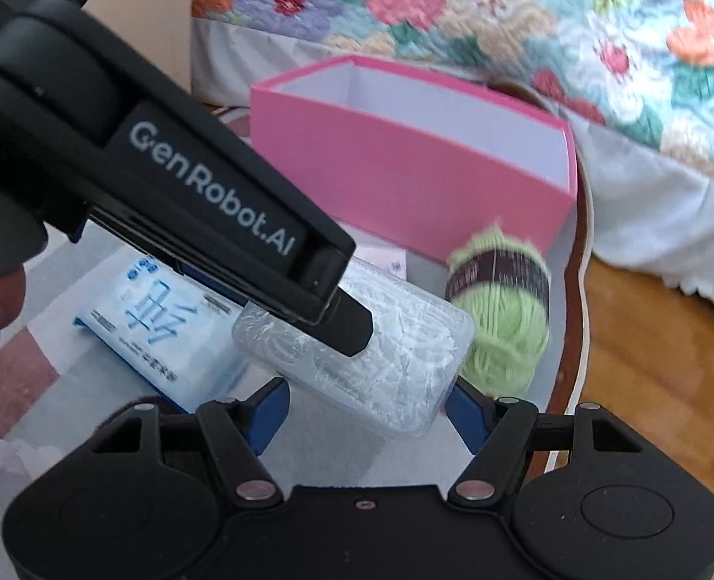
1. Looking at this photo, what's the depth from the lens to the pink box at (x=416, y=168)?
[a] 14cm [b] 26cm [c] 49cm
[b] 26cm
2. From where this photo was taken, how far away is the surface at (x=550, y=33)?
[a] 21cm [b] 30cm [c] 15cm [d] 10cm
[b] 30cm
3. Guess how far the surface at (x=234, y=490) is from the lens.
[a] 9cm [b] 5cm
[b] 5cm
